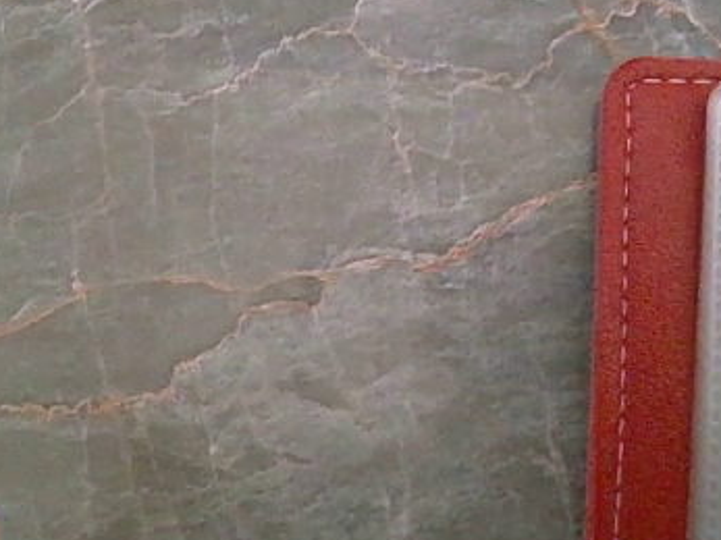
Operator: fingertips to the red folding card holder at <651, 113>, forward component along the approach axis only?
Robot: Roughly 1.3 inches ahead of the tips.
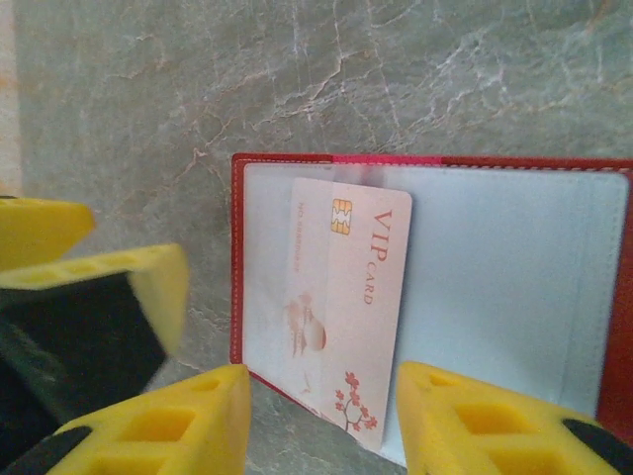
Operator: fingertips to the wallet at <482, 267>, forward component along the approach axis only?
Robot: Roughly 1.0 inches ahead of the tips.
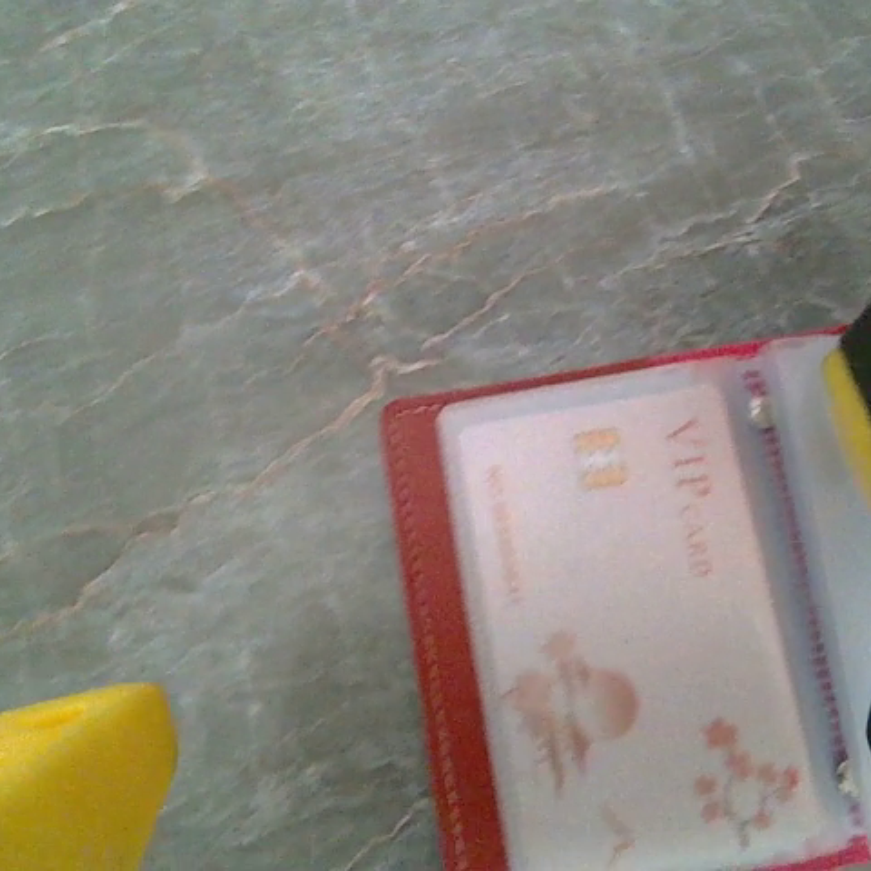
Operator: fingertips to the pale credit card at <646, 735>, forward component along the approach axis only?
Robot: Roughly 1.3 inches ahead of the tips.
